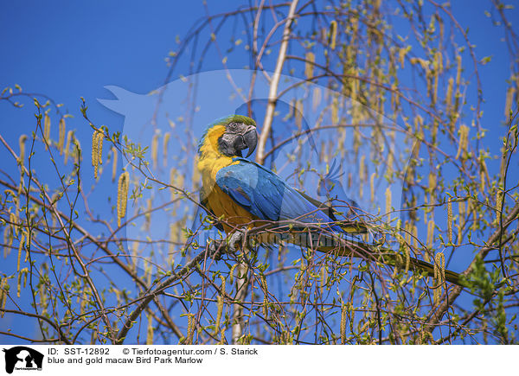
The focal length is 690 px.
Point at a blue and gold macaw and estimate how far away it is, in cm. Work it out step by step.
Location: (271, 195)
Edges: (198, 151), (458, 283)
Size in the image = sqrt((458 - 198)^2 + (283 - 151)^2) = 292 px
Actual size: about 69.0 cm
Depth = focal length * actual size / size in the image = 690 * 69.0 / 292 = 163.0 cm
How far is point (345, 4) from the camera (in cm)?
198.1
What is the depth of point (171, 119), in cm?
171.9
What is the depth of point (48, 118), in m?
1.651
